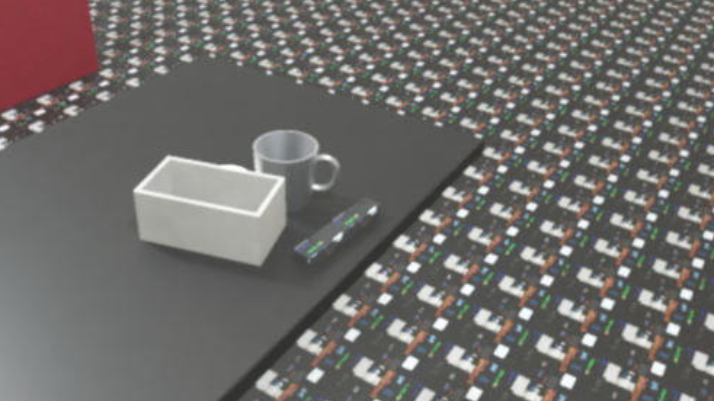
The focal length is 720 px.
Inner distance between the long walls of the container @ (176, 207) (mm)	79
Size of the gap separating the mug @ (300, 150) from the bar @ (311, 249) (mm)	39
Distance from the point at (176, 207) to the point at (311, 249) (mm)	173
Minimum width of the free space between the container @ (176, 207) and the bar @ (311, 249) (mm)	35
